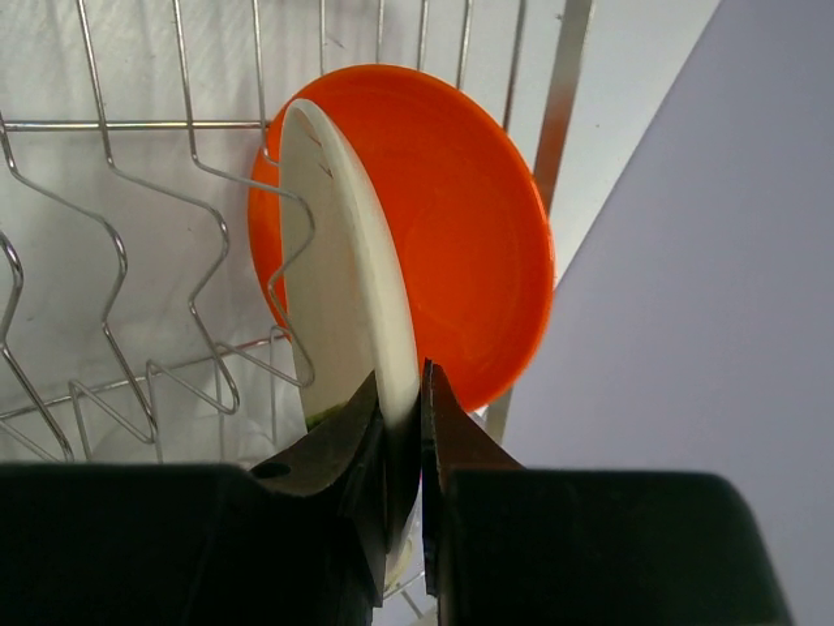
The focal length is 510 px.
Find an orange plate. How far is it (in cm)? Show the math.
Location: (450, 176)
Endpoints: (382, 66), (522, 369)
Span in pixels = sqrt((522 - 382)**2 + (369 - 66)**2) = 334 px
True span ~ 12.3 cm
Depth = focal length * true span / span in pixels = 510 * 12.3 / 334 = 18.8 cm
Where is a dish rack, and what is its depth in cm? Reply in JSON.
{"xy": [140, 104], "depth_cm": 20.7}
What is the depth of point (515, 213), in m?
0.180
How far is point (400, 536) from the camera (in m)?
0.118
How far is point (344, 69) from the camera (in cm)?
19.3
